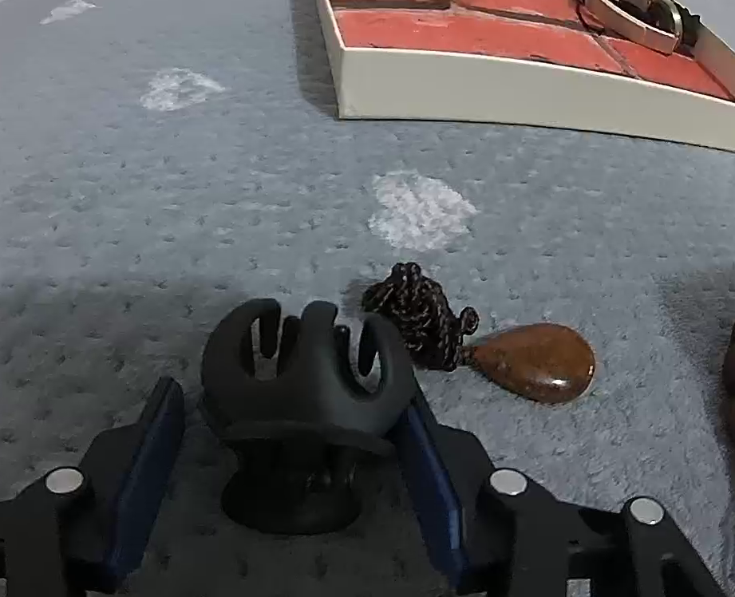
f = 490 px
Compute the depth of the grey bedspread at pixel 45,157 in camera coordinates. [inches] It's 6.6 in away.
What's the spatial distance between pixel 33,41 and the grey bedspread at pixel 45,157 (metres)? Looks like 0.141 m.
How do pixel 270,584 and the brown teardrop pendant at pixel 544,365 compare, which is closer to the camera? Pixel 270,584 is the nearer one.
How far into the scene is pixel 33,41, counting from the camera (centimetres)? That's 22.7 cm.
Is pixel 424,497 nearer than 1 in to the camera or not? nope
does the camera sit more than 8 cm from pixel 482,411 yep
